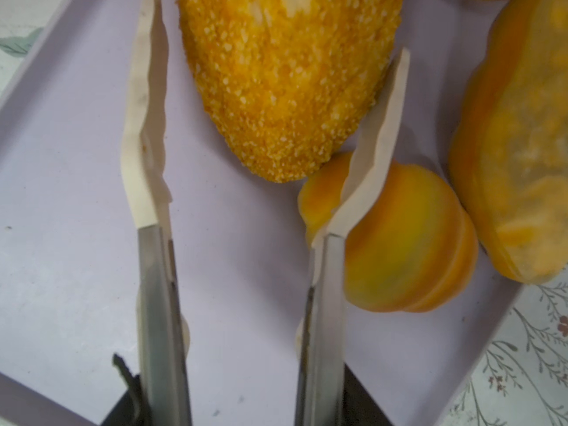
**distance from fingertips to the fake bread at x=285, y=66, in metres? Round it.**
Around 0.09m to the fake bread at x=285, y=66.

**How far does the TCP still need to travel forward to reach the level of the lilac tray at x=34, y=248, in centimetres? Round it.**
6cm or so.

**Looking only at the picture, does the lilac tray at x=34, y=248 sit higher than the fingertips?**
Yes.

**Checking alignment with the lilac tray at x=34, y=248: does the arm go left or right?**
Left!

